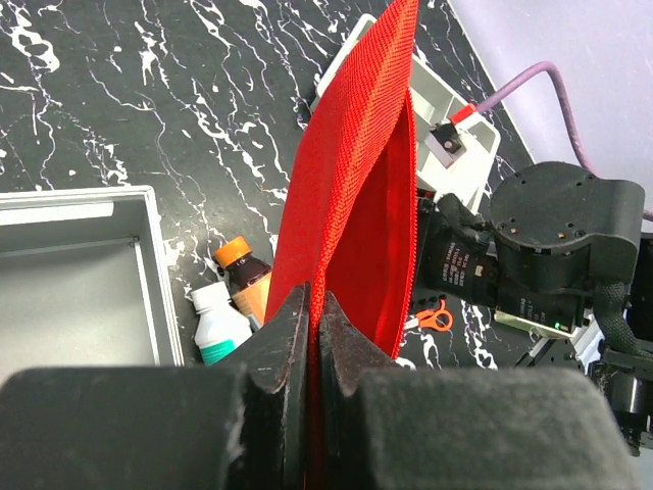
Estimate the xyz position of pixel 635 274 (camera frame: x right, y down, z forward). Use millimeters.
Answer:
(194, 16, 243)

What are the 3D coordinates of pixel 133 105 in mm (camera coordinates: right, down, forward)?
(-167, -127, 355)

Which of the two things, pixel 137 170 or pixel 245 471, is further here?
pixel 137 170

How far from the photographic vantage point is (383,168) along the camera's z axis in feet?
0.527

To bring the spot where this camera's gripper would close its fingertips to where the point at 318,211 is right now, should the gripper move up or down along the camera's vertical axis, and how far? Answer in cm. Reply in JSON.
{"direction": "up", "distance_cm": 3.0}

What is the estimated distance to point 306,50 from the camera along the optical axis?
1.488 ft

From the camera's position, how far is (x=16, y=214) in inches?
8.19

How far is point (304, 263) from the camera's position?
5.22 inches

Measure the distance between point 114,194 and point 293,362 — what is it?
0.189 metres

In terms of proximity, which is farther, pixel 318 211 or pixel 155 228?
pixel 155 228

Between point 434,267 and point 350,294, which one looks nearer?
point 350,294

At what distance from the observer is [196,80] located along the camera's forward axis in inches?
15.23

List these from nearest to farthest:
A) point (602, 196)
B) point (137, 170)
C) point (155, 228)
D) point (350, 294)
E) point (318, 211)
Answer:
point (318, 211) → point (350, 294) → point (602, 196) → point (155, 228) → point (137, 170)

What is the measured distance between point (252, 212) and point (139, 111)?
135 millimetres

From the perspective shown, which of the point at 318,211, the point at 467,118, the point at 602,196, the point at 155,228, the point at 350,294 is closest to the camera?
the point at 318,211

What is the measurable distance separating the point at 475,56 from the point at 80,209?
58.4 cm

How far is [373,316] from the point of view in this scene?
156 mm

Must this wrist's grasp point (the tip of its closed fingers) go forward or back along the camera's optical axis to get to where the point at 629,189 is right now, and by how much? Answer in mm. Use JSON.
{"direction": "forward", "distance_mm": 43}

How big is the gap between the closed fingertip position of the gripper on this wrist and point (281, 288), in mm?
14

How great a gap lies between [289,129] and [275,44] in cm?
10.0

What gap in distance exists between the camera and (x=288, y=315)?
11.2cm

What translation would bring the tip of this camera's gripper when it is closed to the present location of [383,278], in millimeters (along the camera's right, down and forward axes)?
(27, -7, 9)

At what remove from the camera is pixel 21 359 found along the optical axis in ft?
0.923

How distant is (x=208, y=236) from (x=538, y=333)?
438 millimetres

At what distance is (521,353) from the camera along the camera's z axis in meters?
0.510

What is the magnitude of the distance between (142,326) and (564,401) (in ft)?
1.098

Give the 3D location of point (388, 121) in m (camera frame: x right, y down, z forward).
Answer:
(0.023, -0.042, 0.135)
